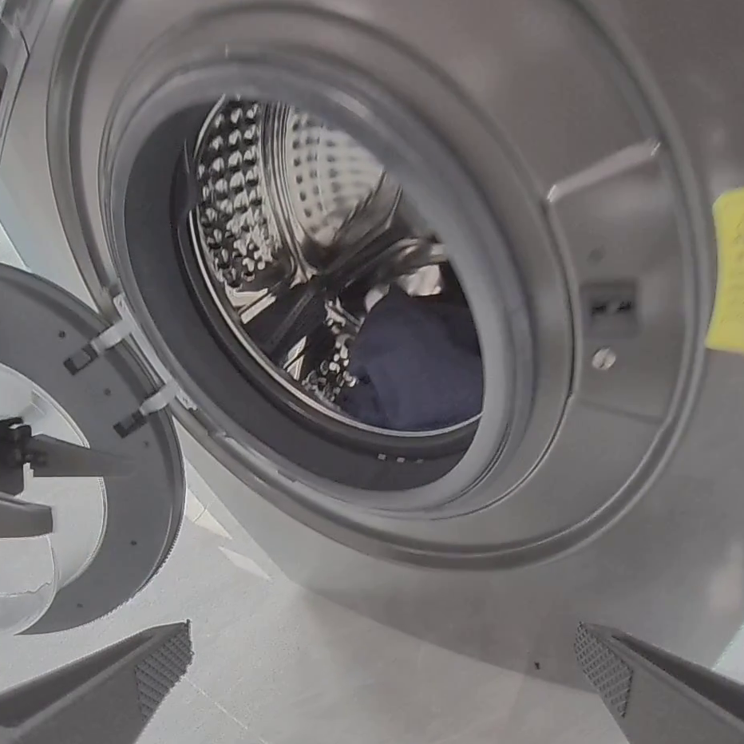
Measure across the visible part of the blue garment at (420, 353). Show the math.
Real size ≈ 12.6 cm
Opposite edges: (404, 430), (432, 299)
Size in the image = √((432 - 404)² + (430 - 299)²) = 134 px
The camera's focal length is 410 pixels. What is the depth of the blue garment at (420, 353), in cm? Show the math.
Distance = focal length × real size / size in the image = 410 × 12.6 / 134 = 38.6 cm
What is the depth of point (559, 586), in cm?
26.1
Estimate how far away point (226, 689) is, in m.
0.556
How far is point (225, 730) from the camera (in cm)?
49.7
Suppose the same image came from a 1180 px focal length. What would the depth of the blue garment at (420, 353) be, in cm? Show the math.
Distance = focal length × real size / size in the image = 1180 × 12.6 / 134 = 111.0 cm
